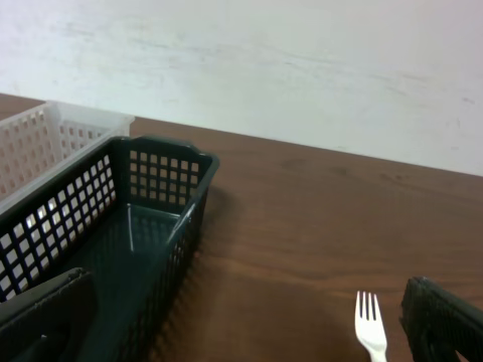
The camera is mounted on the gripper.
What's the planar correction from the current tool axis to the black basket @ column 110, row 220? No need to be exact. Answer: left 15 cm, then down 12 cm
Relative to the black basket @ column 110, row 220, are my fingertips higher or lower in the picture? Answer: lower
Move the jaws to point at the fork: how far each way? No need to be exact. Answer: right 11 cm, then down 17 cm
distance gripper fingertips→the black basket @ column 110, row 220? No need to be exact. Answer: 31 cm
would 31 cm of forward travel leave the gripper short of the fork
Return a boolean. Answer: false
